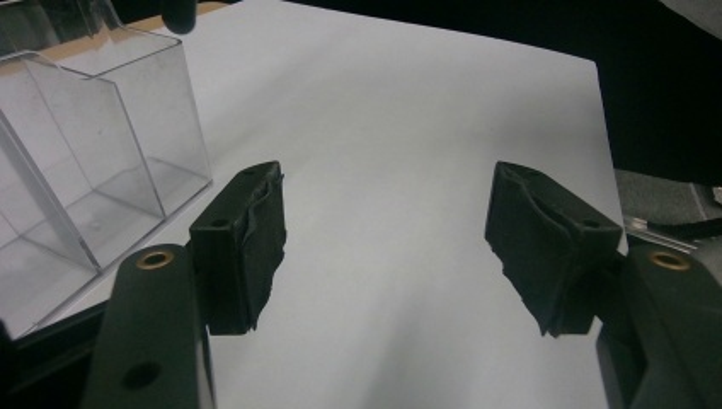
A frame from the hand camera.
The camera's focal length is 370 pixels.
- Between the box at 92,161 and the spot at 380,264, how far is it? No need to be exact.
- Around 14 cm
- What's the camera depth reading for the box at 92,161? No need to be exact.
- Around 15 cm
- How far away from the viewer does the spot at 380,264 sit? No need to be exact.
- Around 19 cm
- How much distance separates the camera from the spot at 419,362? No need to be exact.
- Around 16 cm
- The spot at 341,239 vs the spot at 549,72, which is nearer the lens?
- The spot at 341,239
